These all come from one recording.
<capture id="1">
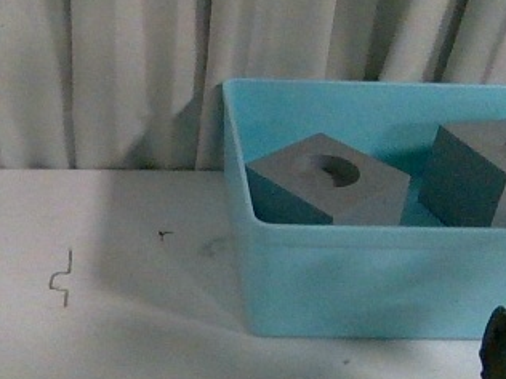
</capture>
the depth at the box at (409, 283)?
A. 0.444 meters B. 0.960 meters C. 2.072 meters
A. 0.444 meters
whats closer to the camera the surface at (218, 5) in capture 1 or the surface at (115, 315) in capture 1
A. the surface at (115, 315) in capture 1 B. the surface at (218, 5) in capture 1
A. the surface at (115, 315) in capture 1
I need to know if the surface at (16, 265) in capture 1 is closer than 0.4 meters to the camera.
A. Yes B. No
B. No
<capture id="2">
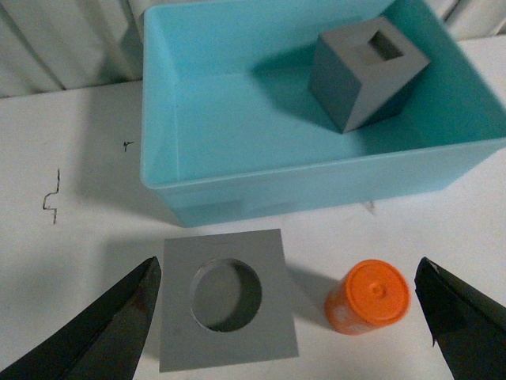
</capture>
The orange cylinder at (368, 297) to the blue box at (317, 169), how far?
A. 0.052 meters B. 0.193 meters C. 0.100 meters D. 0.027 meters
C. 0.100 meters
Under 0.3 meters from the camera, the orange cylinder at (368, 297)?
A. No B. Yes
B. Yes
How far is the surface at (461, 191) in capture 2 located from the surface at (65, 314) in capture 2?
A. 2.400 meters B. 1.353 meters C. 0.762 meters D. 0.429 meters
D. 0.429 meters
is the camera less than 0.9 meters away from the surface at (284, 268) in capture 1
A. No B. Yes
B. Yes
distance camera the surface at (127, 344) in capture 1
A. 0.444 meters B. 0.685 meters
A. 0.444 meters
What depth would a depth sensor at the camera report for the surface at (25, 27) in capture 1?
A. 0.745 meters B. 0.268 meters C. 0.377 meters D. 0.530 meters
D. 0.530 meters
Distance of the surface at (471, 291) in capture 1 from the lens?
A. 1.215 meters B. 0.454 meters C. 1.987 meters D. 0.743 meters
B. 0.454 meters
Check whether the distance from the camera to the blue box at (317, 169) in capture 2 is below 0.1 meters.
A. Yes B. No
B. No
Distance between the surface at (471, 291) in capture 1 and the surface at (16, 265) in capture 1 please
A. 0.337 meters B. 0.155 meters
A. 0.337 meters
